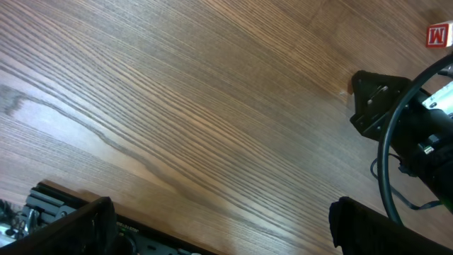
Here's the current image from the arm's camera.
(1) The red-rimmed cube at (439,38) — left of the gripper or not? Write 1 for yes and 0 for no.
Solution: 0
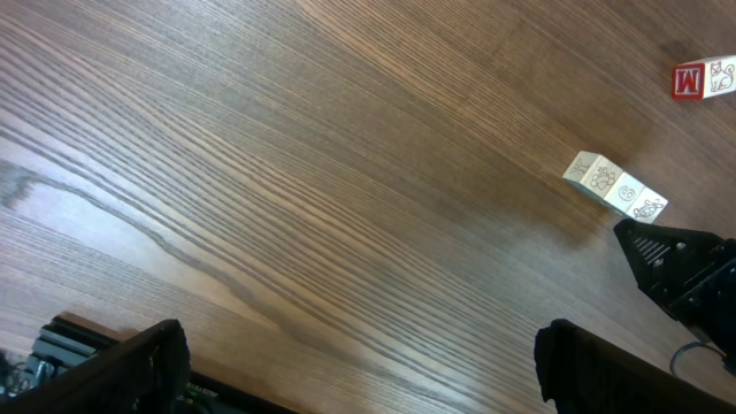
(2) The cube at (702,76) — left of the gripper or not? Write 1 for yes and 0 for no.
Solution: 0
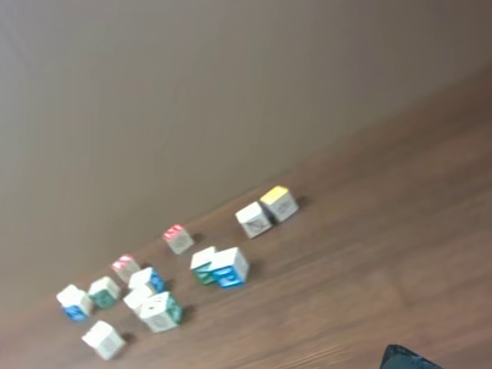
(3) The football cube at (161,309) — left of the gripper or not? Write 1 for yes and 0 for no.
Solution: 1
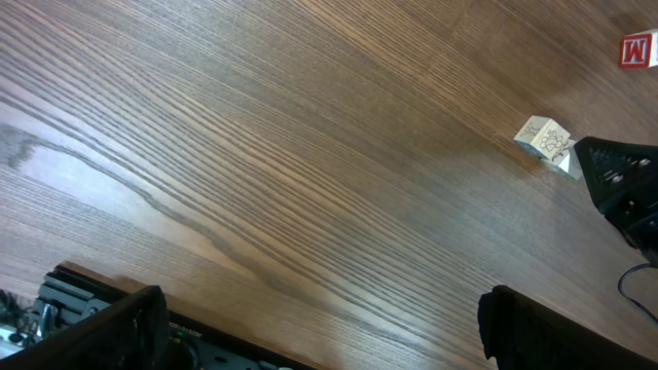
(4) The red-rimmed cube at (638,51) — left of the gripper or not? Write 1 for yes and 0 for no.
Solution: 0
